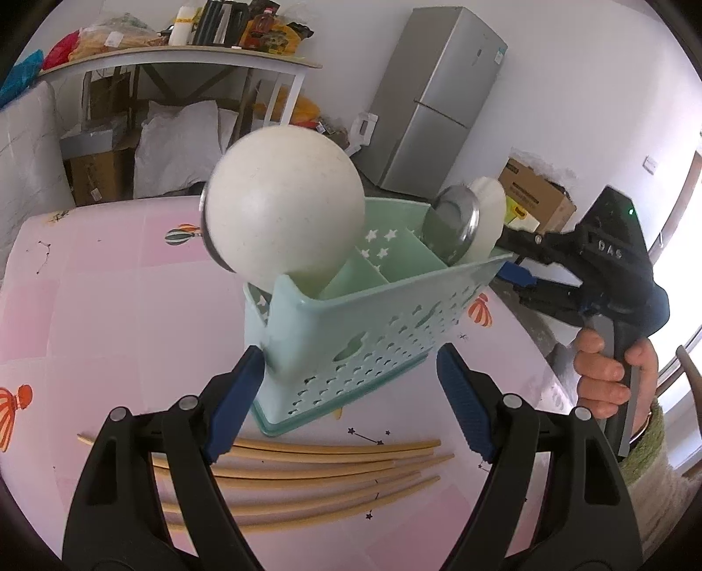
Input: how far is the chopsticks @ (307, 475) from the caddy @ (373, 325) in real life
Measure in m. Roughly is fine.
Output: 0.12 m.
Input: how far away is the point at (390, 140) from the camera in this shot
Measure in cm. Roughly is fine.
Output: 180 cm.
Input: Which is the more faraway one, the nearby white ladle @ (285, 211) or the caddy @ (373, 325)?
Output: The caddy.
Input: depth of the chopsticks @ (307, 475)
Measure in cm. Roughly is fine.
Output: 15 cm.
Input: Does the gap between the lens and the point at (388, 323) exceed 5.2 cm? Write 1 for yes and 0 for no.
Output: 1
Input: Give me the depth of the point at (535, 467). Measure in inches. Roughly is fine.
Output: 7 in.
